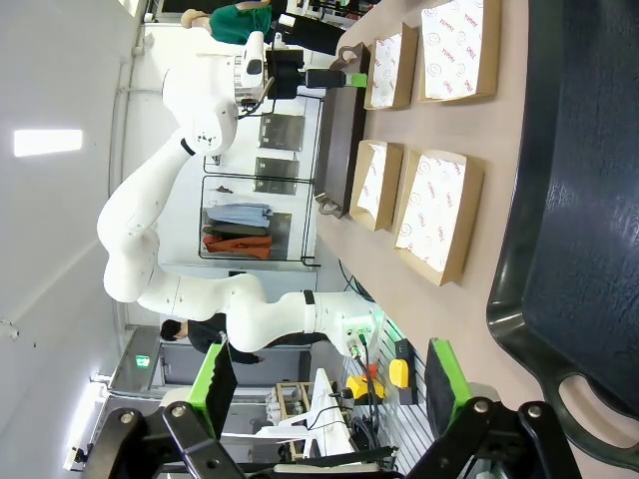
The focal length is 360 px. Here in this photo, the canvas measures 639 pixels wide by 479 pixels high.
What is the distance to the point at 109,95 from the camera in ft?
10.411

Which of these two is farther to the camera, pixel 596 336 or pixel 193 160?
pixel 193 160

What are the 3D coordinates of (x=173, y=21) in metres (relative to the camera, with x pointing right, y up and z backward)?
(-1.854, 2.859, -3.643)

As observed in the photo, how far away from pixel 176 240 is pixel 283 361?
1.990 m

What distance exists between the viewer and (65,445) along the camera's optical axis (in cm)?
234.6

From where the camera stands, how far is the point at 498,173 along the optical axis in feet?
1.089

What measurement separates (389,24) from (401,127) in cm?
24.0

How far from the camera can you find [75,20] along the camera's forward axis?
6.564 ft

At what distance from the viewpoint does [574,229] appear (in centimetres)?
23.3

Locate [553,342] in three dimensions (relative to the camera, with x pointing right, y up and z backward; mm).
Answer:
(190, -77, -246)

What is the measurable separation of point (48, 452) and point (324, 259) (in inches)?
138.70

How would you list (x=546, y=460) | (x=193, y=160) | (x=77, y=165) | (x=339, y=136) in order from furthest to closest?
(x=193, y=160) → (x=77, y=165) → (x=339, y=136) → (x=546, y=460)

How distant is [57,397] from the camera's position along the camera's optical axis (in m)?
2.359

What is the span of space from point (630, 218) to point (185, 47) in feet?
15.371

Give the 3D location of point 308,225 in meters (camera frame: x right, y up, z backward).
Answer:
(-0.154, 0.286, -4.325)

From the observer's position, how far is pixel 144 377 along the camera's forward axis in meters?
3.904

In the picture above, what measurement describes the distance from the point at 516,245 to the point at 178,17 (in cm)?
486.1

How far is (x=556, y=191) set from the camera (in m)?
0.252

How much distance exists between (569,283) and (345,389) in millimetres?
772

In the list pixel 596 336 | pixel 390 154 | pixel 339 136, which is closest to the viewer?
pixel 596 336

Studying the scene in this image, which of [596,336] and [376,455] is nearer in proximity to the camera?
[596,336]

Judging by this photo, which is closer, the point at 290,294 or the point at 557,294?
the point at 557,294

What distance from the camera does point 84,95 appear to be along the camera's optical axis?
2601 millimetres
